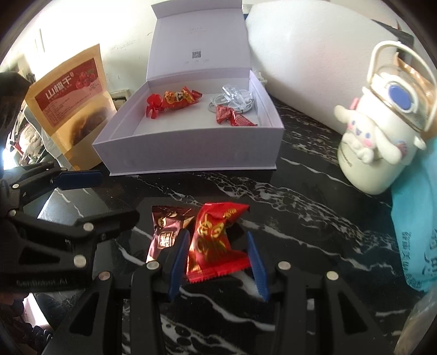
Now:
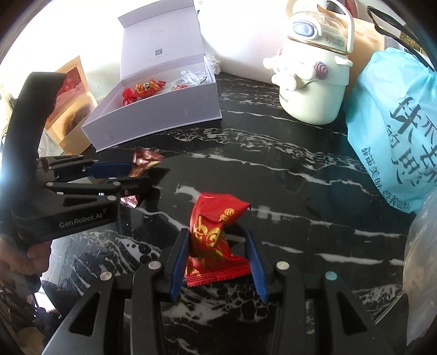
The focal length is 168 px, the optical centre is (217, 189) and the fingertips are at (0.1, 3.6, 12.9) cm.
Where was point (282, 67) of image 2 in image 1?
[363, 131]
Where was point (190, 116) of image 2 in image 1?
[239, 161]
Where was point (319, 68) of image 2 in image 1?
[402, 150]
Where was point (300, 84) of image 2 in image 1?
[375, 157]
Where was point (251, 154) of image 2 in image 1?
[308, 231]
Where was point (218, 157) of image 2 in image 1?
[274, 232]
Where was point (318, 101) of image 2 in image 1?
[382, 175]
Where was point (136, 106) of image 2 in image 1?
[173, 136]
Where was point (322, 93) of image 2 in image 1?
[389, 169]
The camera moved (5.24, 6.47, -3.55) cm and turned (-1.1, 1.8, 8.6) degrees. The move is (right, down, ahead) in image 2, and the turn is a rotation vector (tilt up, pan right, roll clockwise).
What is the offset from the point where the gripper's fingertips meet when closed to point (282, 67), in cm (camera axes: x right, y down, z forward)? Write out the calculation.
Same point in image 1: (363, 131)
Lens distortion: too large to triangulate
Depth by eye ≈ 14.8 cm
Right of the camera ≈ 7.7 cm
Down from the camera ≈ -14.3 cm
Offset = (right, down, depth) - fingertips = (7.7, -14.3, 14.8) - (0.1, 3.6, 12.9) = (7.6, -17.9, 1.9) cm
Between the fingers? no
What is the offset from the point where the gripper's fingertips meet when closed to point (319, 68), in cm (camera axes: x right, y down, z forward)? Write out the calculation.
Same point in image 1: (402, 150)
Lens distortion: too large to triangulate
Depth by eye ≈ 11.9 cm
Right of the camera ≈ 10.9 cm
Down from the camera ≈ -12.9 cm
Offset = (right, down, depth) - fingertips = (10.9, -12.9, 11.9) - (0.1, 3.6, 12.9) = (10.8, -16.5, -1.0) cm
Between the fingers? no
